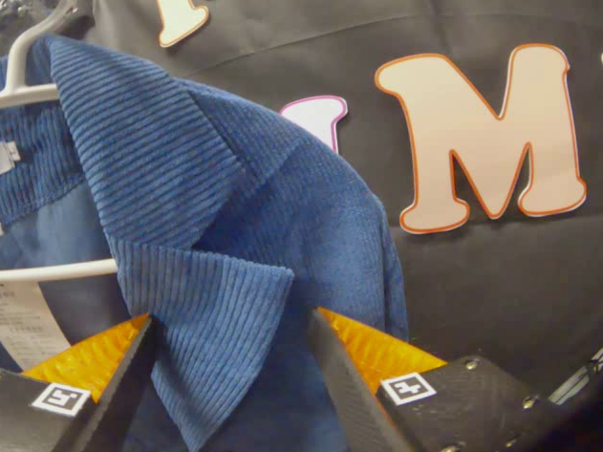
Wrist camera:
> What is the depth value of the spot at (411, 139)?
around 0.447 m
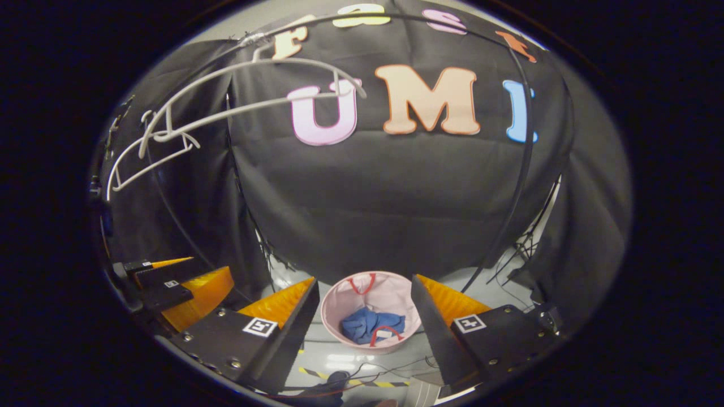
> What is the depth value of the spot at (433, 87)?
around 0.416 m
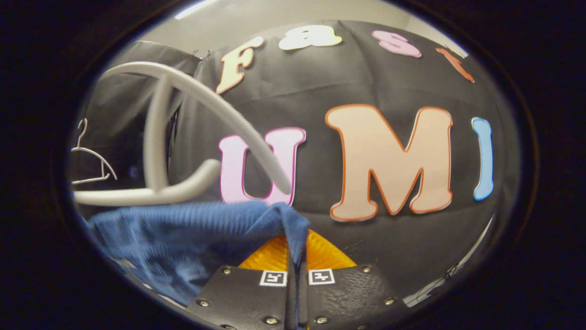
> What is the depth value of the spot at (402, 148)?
around 0.272 m
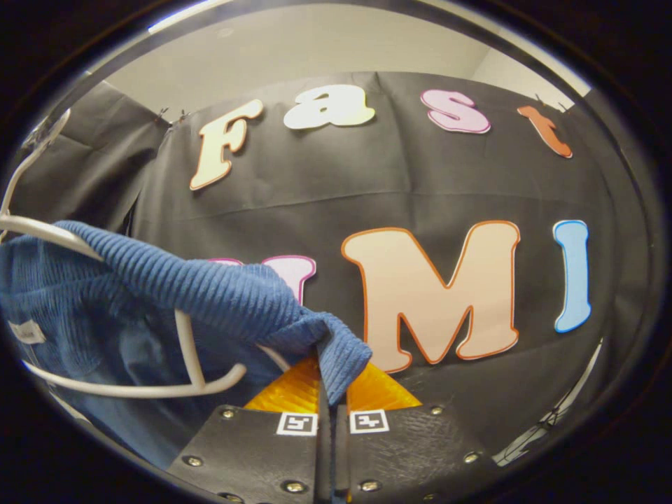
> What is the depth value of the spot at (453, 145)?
around 0.415 m
